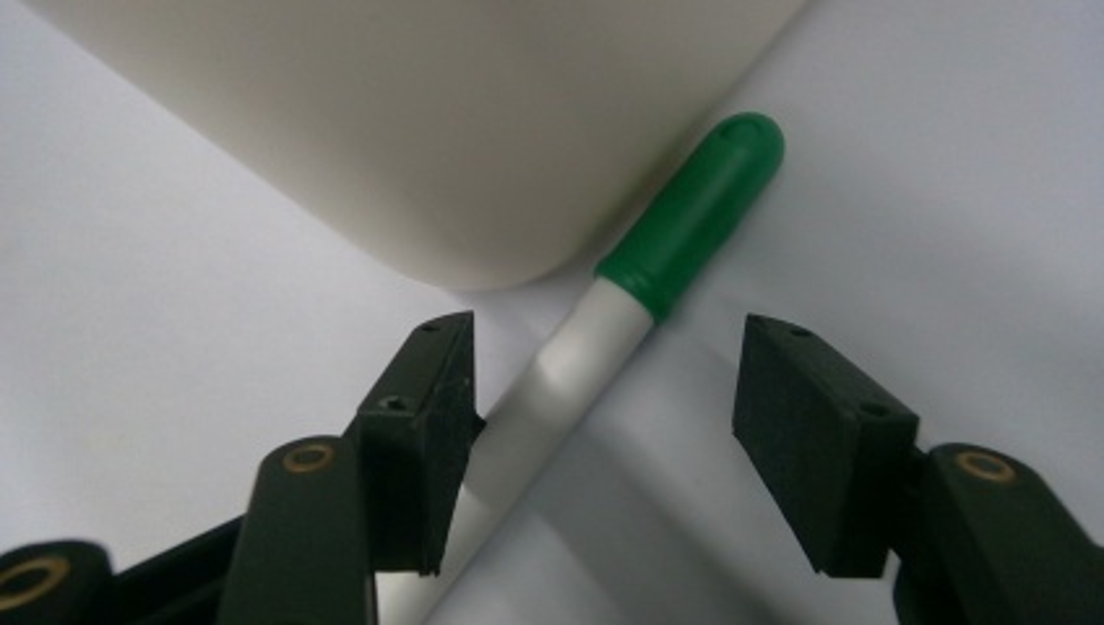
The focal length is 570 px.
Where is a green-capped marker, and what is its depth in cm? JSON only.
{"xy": [683, 227], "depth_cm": 10.9}
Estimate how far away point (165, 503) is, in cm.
13.0
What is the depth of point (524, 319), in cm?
12.5
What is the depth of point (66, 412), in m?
0.144
